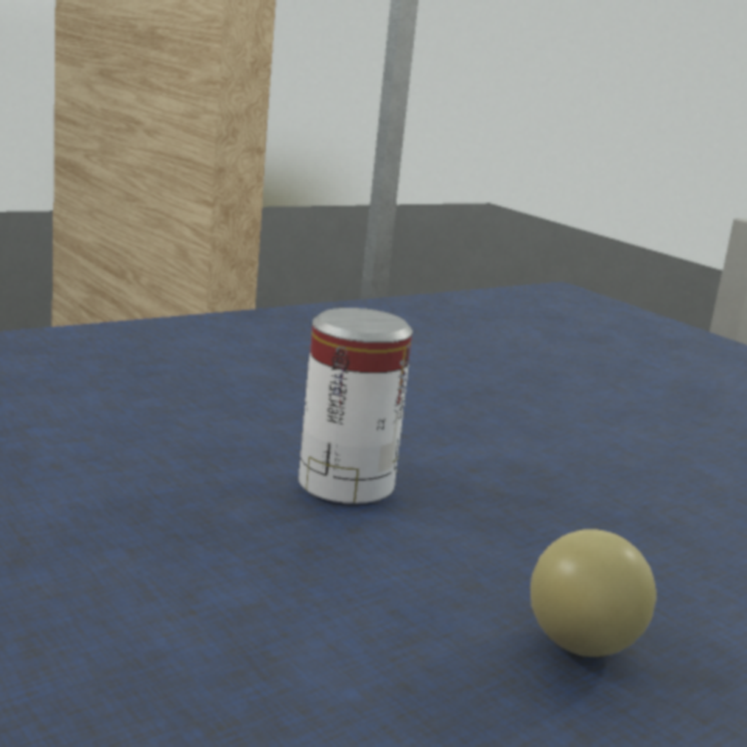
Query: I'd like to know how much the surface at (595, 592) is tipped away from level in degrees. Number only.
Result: 62
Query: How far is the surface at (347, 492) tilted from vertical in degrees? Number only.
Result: 0
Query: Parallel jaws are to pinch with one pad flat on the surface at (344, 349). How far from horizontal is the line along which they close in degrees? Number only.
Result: 0
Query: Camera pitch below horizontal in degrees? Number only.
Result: 18
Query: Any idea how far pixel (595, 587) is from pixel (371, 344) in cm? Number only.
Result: 22.1
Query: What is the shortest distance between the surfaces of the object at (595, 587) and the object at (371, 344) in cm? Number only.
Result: 15.7
